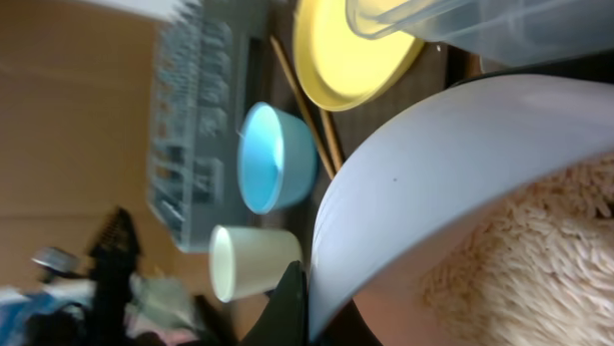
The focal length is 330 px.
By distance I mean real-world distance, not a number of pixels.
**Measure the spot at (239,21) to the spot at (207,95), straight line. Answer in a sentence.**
The distance of the spot at (239,21) from the spot at (207,95) is about 116 mm.

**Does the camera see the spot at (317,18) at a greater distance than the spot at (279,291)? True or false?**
True

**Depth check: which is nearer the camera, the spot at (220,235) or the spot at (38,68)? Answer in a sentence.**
Comparing how far the spot at (220,235) and the spot at (38,68) are from the camera, the nearer is the spot at (220,235).

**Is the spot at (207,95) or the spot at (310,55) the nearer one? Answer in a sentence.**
Of the spot at (207,95) and the spot at (310,55), the one in front from the camera's view is the spot at (310,55).

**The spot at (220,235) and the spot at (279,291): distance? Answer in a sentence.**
Measured point to point, the spot at (220,235) and the spot at (279,291) are 299 mm apart.

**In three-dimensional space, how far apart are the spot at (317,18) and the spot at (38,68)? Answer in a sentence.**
From the spot at (317,18) to the spot at (38,68) it is 895 mm.

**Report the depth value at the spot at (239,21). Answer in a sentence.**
Seen from the camera, the spot at (239,21) lies at a depth of 459 mm.

